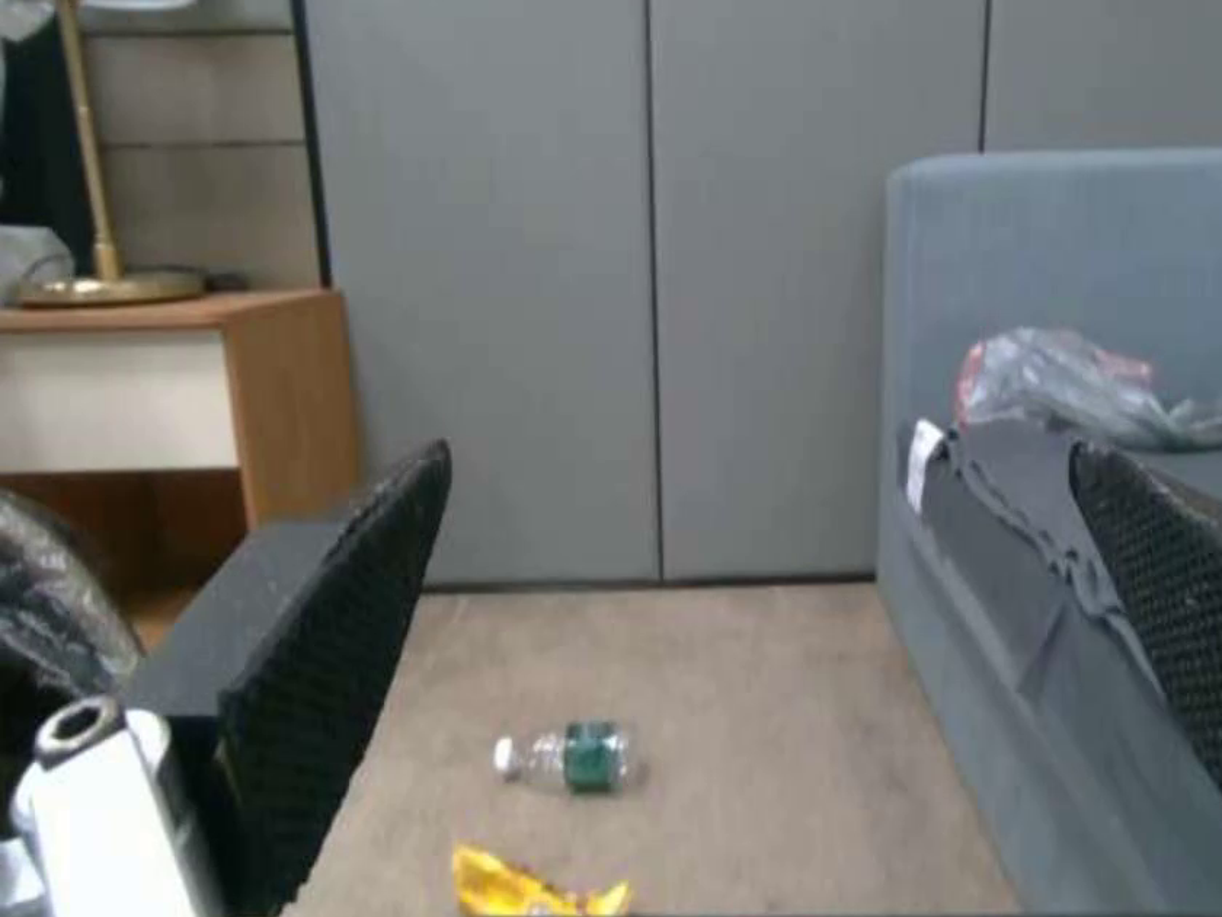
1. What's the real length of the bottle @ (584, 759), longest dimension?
It comes to about 7.0 inches.
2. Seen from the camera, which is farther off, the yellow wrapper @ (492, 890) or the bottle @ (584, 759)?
The bottle.
